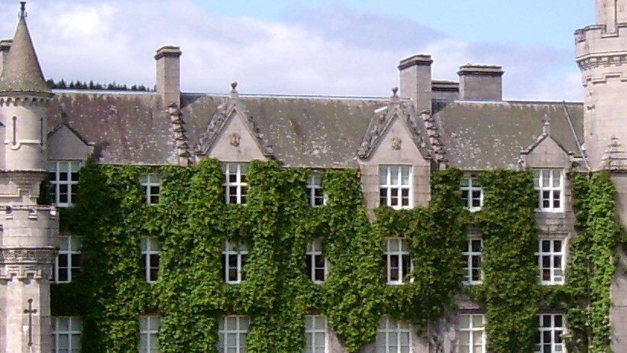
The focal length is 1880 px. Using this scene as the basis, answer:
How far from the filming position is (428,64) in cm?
6072

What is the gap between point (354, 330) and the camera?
2235 inches

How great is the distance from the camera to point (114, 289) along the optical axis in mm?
55095

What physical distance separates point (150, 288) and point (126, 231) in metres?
1.82

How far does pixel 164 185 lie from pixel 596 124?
14127mm

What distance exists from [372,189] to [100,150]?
8316 mm

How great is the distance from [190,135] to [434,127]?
25.9 feet

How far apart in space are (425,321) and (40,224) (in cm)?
1272

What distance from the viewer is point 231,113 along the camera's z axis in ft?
187

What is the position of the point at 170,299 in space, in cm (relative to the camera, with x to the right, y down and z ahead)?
(-418, 359, 5556)

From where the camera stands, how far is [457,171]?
2296 inches

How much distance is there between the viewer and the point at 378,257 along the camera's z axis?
5700cm

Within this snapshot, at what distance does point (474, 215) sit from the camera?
58228mm

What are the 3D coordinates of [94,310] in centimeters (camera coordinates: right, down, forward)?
(-632, 387, 5486)

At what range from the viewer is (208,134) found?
56.8m

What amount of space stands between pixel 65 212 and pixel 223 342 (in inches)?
241

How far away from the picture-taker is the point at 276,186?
56.6 meters

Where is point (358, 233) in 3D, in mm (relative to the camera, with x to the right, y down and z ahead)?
(1374, 1732, 57246)
